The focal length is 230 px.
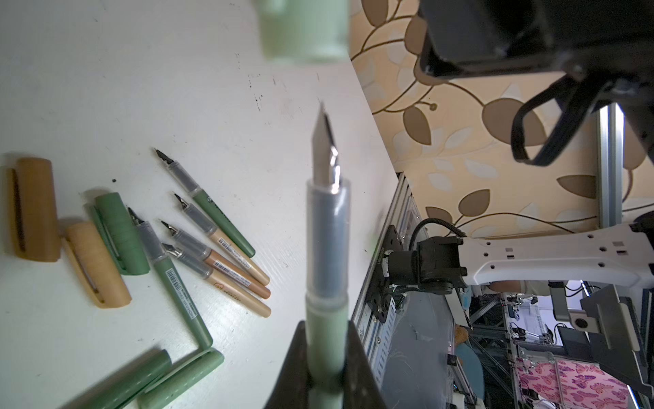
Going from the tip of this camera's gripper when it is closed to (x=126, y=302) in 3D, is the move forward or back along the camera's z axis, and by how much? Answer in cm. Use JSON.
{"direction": "forward", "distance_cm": 6.2}

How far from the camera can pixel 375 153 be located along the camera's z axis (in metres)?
0.552

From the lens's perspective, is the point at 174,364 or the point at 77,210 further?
the point at 174,364

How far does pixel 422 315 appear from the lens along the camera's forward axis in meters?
0.607

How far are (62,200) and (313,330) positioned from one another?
0.623ft

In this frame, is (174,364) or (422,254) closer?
(174,364)

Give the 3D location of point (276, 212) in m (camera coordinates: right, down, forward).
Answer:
(-0.062, 0.009, 0.283)

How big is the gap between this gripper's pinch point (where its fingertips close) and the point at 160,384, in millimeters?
158

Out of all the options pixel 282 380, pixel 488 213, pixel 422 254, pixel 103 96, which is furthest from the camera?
pixel 488 213

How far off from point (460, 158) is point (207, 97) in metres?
0.609

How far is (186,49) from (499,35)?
0.886 ft

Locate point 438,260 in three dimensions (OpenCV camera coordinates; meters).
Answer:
(0.189, 0.089, 0.382)

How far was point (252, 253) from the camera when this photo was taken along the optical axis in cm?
23.9

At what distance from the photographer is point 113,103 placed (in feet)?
0.576

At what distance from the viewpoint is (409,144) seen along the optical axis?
0.644m

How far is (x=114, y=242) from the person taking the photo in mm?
158

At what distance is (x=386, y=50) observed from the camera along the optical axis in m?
0.546

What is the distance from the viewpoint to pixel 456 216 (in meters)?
0.703

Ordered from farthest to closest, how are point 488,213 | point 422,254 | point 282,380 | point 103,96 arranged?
point 488,213, point 422,254, point 103,96, point 282,380

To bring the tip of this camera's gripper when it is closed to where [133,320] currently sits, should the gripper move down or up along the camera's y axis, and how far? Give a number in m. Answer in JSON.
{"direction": "down", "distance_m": 0.028}

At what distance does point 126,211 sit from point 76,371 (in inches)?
3.73

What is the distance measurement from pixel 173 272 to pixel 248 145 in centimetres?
14.7

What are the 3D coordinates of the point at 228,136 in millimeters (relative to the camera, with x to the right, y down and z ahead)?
(-106, -69, 249)

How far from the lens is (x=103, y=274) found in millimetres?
148

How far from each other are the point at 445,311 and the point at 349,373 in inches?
34.17

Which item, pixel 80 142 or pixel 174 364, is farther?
pixel 174 364

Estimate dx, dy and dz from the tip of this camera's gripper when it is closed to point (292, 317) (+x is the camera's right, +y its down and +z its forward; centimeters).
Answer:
(-4.0, 7.7, 18.0)
